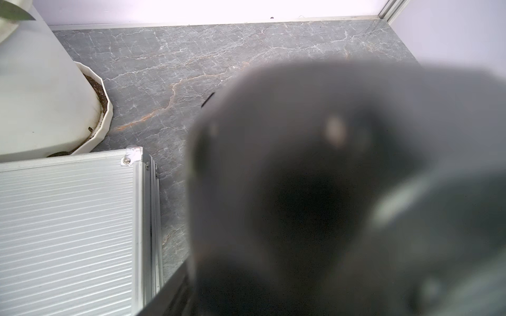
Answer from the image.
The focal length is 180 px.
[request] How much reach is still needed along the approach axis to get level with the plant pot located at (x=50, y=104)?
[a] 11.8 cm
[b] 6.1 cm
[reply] a
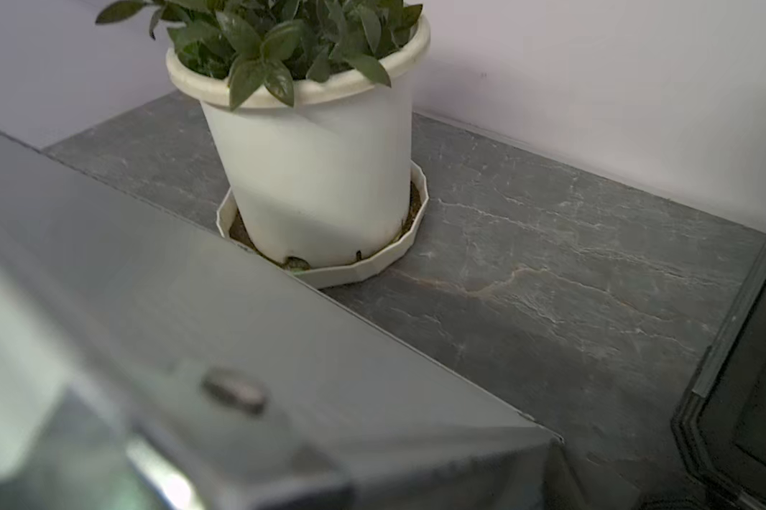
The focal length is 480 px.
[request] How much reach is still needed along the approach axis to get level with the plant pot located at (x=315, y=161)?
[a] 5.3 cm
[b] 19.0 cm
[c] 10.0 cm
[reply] b
